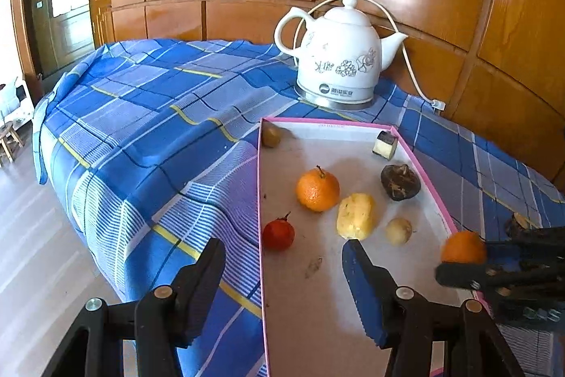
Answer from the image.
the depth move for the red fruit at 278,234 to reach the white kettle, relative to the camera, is farther
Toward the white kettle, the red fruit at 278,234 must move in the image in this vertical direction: up.
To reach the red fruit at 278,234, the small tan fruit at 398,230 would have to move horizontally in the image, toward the left.
